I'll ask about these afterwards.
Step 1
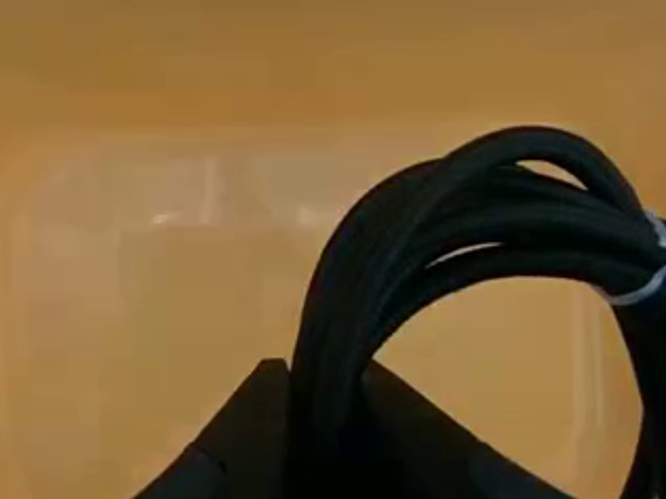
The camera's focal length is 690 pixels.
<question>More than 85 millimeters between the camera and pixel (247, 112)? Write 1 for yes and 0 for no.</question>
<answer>1</answer>
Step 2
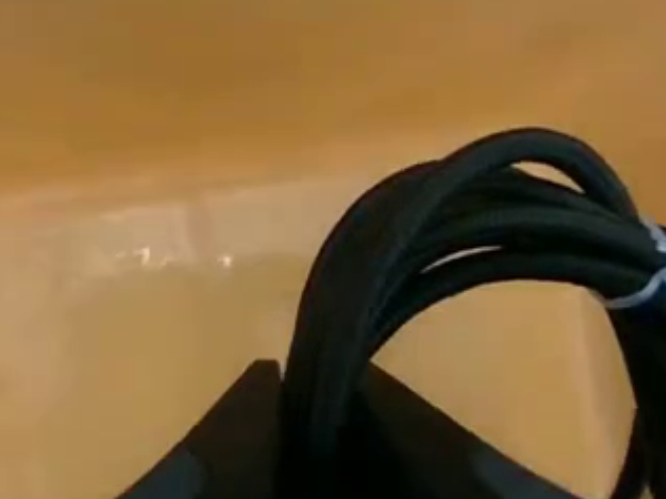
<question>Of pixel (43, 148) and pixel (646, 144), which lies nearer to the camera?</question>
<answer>pixel (43, 148)</answer>
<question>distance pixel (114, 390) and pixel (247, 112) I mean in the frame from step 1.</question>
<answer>85 millimeters</answer>
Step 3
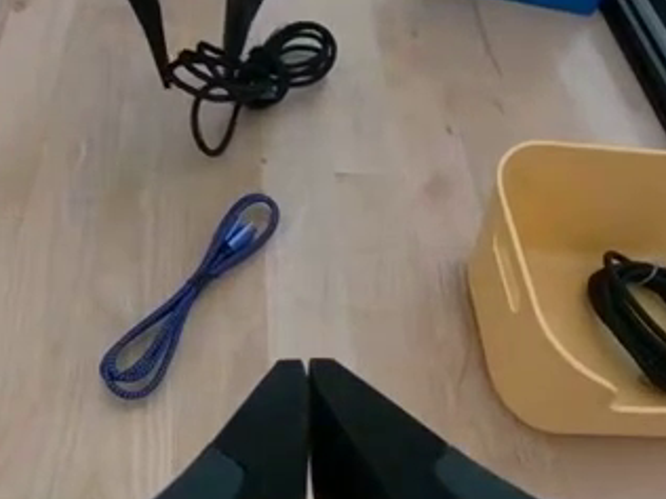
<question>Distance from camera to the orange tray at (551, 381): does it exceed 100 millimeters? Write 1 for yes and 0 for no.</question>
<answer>1</answer>
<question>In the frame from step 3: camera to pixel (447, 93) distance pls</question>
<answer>519 millimeters</answer>
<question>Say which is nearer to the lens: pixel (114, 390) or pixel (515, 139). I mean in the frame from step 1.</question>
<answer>pixel (515, 139)</answer>
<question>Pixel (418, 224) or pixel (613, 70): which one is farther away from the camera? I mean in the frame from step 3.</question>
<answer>pixel (613, 70)</answer>
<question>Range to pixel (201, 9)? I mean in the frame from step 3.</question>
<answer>529 millimeters</answer>
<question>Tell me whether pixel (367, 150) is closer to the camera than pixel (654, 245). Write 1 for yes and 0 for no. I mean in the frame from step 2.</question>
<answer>0</answer>
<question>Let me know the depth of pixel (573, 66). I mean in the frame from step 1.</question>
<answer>182 millimeters</answer>
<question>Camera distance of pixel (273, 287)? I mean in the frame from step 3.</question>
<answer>381 millimeters</answer>
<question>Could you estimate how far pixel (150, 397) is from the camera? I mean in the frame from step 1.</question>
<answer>185 millimeters</answer>
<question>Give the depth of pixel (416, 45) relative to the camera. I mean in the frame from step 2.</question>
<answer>138 millimeters</answer>
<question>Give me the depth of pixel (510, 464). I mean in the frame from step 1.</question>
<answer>72 millimeters</answer>
